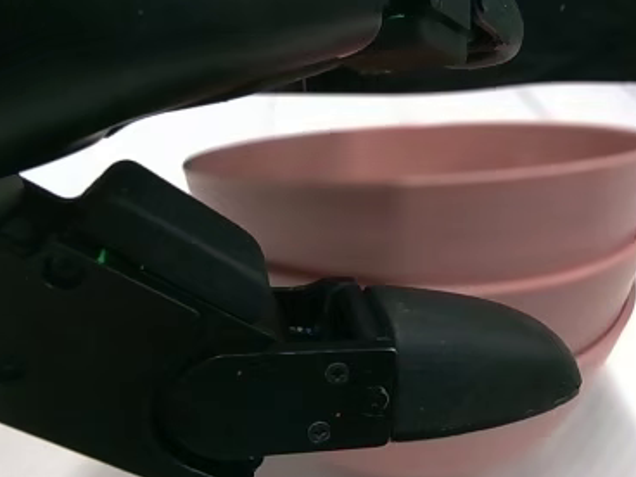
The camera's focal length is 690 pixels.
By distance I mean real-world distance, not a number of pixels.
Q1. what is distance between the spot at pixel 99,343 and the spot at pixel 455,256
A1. Roughly 0.068m.

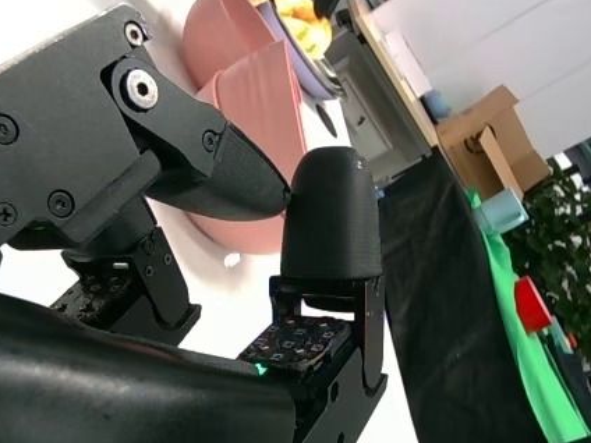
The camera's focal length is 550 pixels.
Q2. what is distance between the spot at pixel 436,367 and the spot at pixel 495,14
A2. Roughly 1.632m.

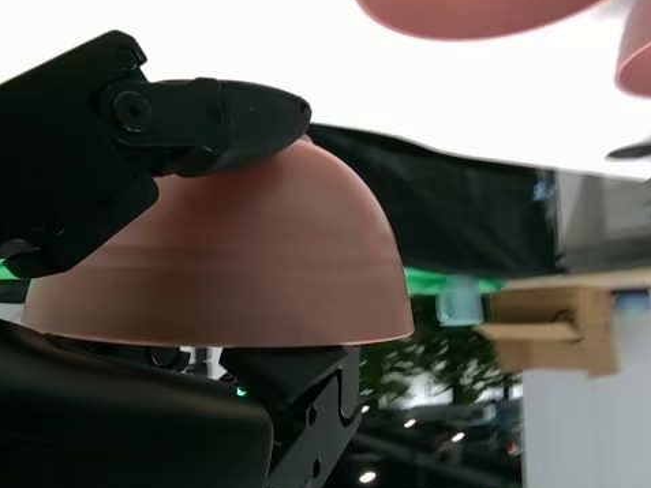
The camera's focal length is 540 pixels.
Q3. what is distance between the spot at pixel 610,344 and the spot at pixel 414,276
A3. Roughly 1.253m.

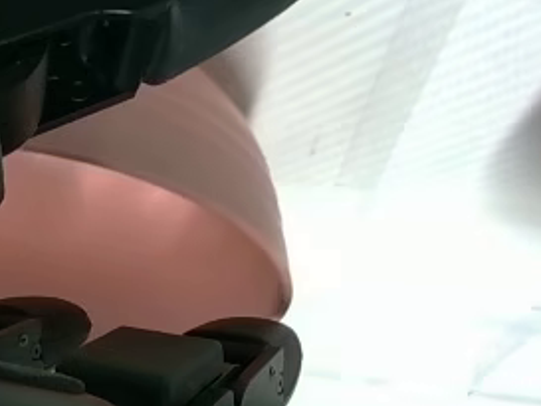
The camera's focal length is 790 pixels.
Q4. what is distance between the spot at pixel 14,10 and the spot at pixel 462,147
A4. Roughly 0.188m.

